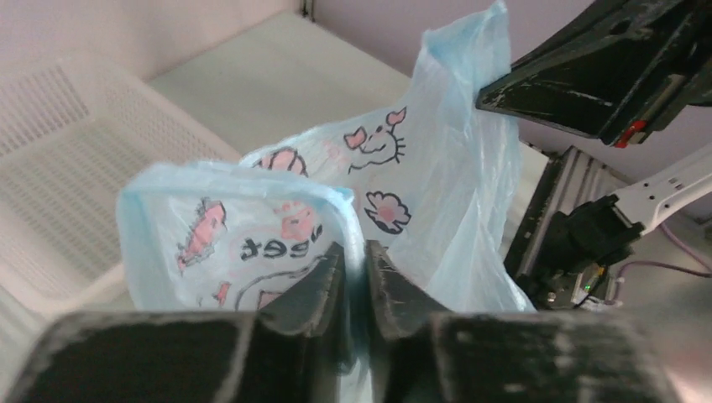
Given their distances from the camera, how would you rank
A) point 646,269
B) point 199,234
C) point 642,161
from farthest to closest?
1. point 642,161
2. point 646,269
3. point 199,234

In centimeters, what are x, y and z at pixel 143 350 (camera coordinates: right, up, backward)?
(-1.9, -1.3, -3.2)

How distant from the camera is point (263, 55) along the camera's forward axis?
0.763 metres

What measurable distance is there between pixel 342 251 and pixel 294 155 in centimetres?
17.6

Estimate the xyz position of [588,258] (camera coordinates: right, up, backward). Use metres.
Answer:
(0.340, -0.083, -0.531)

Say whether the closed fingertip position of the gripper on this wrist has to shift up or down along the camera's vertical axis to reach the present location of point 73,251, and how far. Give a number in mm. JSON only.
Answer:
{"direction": "down", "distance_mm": 44}

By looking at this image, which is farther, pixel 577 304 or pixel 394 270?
pixel 577 304

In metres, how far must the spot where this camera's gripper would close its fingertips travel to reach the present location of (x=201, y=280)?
0.070

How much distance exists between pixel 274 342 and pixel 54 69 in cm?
68.0

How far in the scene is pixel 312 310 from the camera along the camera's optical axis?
77 mm

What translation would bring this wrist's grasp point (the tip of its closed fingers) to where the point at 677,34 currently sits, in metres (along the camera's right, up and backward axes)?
(0.160, 0.103, -0.029)

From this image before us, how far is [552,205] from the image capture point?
26.84 inches

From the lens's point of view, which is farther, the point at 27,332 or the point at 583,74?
the point at 27,332

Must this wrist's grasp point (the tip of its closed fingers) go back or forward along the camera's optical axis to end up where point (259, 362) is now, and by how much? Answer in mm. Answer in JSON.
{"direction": "back", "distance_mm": 118}

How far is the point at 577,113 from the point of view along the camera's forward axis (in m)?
0.224

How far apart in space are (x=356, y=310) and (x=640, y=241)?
2.521 feet

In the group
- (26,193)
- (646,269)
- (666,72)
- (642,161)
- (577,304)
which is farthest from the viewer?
(642,161)

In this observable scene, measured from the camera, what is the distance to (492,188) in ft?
0.830

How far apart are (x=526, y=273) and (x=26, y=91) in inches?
31.06

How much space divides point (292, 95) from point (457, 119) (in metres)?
0.541

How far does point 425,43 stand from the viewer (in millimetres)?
219

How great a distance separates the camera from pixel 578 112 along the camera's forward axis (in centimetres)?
22.4

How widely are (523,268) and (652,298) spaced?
0.765ft

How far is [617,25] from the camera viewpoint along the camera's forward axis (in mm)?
190

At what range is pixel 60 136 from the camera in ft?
1.812

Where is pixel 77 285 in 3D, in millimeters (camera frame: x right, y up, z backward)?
(-343, -101, -436)

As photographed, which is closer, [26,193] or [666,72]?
[666,72]
